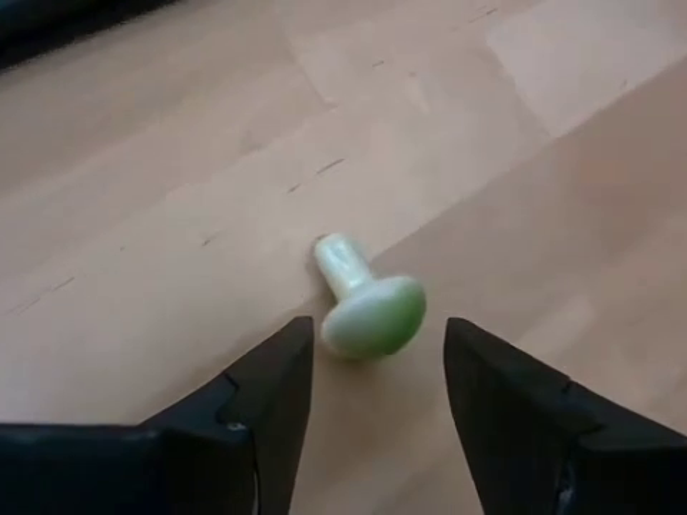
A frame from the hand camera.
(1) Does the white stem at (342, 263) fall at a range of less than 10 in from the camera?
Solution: yes
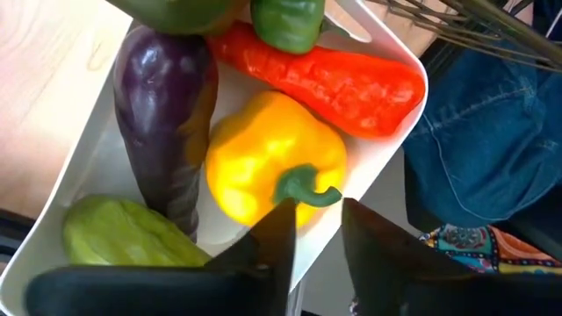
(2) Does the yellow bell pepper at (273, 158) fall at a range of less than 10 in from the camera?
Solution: yes
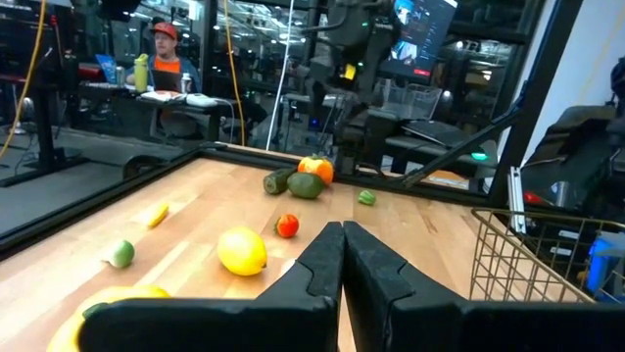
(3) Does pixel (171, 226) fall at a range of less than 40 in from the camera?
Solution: yes
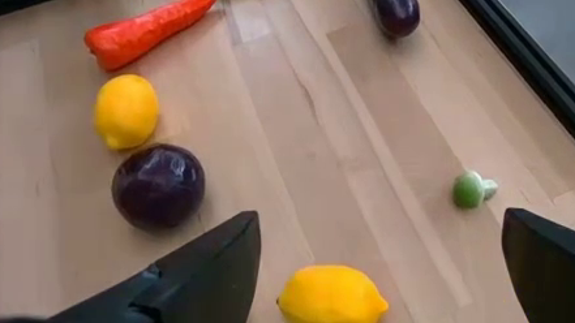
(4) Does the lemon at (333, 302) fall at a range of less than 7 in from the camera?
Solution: no
